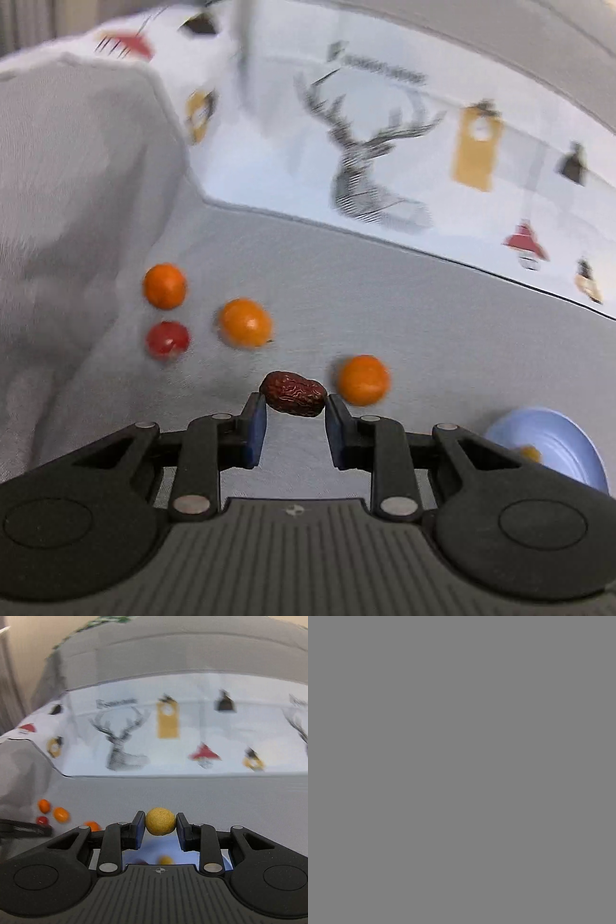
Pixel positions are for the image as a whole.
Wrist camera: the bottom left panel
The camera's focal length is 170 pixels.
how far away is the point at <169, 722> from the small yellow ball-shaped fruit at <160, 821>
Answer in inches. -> Looks like 16.3 inches.
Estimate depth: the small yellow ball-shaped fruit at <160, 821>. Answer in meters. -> Close to 0.133 meters.
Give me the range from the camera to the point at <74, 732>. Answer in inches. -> It's roughly 22.3 inches from the lens.
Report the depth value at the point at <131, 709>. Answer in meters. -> 0.524 meters from the camera.
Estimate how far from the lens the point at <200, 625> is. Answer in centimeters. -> I'd say 39.3 centimeters.
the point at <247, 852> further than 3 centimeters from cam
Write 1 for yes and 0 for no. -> 1
